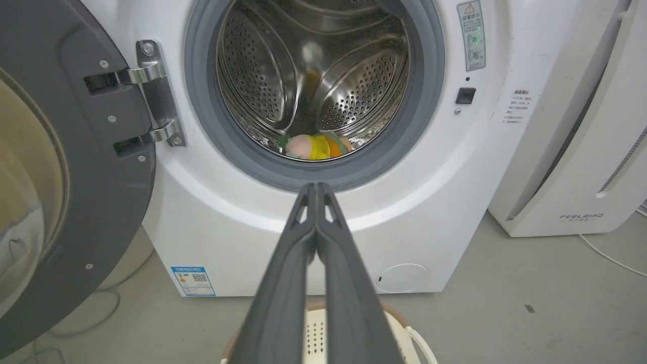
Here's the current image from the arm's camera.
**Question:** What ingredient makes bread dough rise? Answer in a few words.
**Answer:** Yeast

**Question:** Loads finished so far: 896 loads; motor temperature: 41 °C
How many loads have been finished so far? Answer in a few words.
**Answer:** 896 loads

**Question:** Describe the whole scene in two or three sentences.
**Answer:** A gripper points toward a white front-loading machine whose round door is swung out to the left, with a few colorful items lying at the bottom of its metal drum. A basket with handles sits on the grey floor below the gripper. Another white appliance stands to the right, with a cable running across the floor.

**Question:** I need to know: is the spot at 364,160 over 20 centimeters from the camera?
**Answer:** yes

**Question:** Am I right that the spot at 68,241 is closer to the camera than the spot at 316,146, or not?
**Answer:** yes

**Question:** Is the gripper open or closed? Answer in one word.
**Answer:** Closed

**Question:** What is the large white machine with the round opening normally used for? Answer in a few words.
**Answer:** Washing clothes

